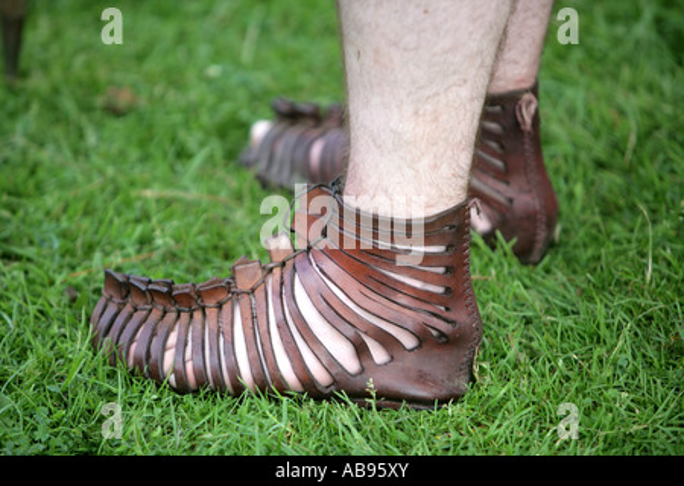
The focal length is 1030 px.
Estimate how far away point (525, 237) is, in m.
0.908
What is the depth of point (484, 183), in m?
0.903
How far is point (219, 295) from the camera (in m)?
0.782
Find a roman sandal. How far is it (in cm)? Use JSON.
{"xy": [313, 313], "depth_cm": 75.2}
